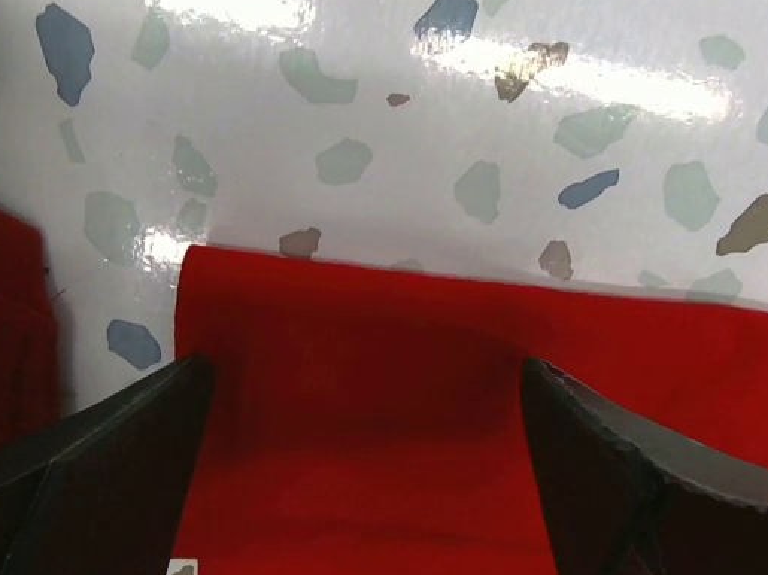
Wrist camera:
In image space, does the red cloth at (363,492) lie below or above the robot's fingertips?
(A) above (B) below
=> (B) below
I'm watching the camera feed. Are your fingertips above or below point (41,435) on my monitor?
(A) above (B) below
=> (A) above
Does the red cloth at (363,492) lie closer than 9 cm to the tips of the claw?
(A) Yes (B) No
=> (A) Yes
